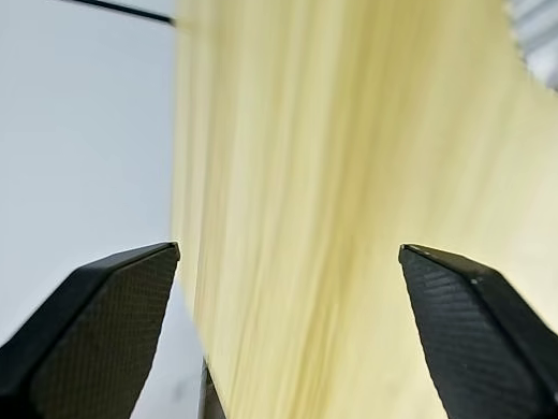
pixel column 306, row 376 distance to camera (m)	0.25
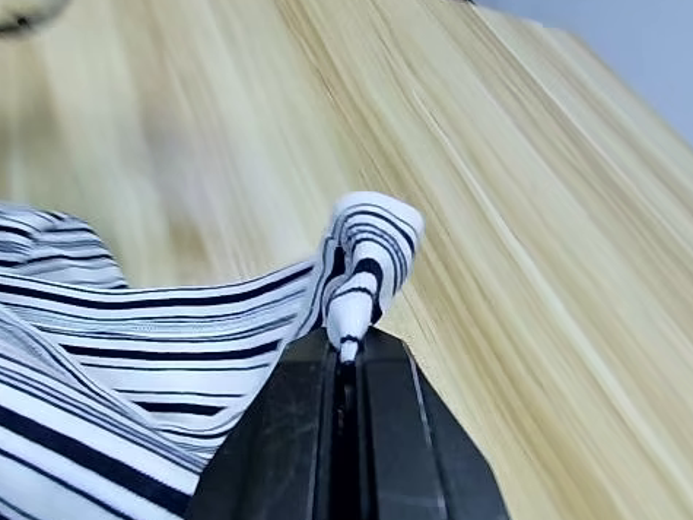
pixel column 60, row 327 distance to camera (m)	0.23
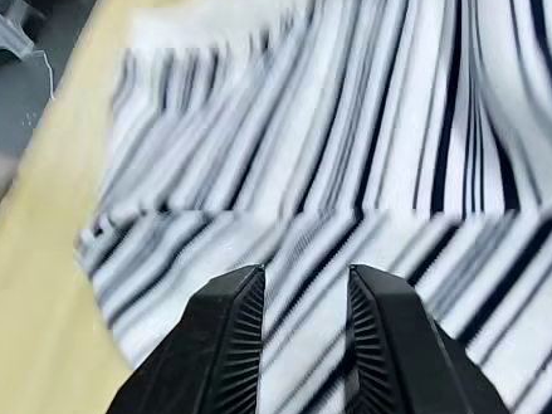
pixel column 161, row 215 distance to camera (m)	0.13
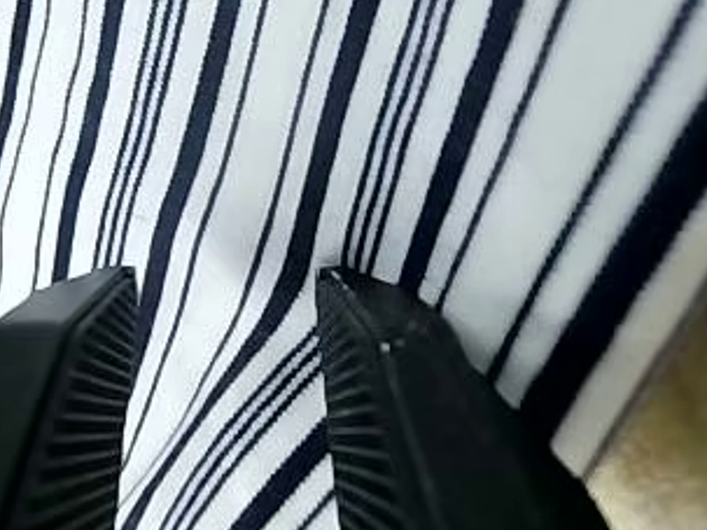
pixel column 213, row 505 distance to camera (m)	0.11
